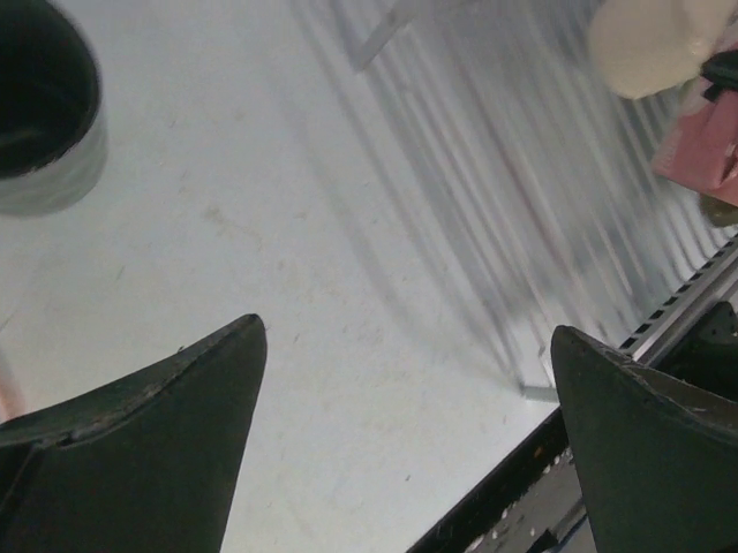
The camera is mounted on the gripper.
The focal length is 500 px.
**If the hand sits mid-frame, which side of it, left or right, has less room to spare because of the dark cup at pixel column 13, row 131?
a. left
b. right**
a

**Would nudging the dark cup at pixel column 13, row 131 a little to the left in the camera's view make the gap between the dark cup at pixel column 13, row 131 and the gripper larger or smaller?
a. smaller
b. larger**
b

